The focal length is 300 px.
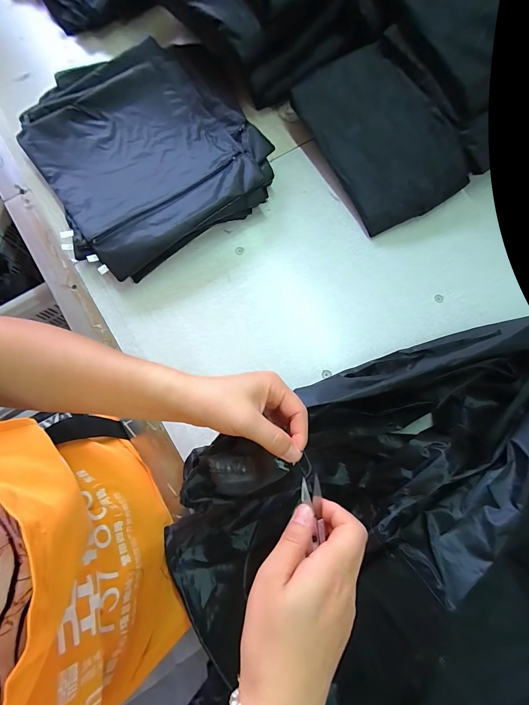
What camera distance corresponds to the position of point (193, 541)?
0.347 metres

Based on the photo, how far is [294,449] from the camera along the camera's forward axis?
9.63 inches

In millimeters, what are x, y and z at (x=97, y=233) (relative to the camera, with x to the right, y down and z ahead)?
(-250, -178, 446)

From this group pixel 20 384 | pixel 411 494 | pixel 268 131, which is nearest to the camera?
pixel 20 384

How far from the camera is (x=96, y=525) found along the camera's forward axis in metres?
0.280

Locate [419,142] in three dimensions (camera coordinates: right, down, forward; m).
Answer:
(0.261, -0.352, 0.500)

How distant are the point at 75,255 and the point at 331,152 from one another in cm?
44.9

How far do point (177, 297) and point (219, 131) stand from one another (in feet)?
1.000

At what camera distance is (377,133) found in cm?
50.6

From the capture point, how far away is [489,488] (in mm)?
355

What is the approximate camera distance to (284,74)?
1.713 ft

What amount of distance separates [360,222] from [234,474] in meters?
0.440

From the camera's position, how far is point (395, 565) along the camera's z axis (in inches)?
14.10

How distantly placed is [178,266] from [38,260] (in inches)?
8.77

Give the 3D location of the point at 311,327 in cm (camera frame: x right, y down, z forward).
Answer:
(7.3, -3.8, 45.8)

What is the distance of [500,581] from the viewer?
376 mm

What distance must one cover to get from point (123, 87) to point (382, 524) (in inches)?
30.57

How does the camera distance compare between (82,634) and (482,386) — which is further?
(482,386)

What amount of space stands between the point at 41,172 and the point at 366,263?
0.556m

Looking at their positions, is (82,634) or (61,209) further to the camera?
(61,209)

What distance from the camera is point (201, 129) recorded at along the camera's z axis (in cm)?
51.3

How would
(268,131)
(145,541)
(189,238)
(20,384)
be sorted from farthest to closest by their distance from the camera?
(268,131)
(189,238)
(145,541)
(20,384)
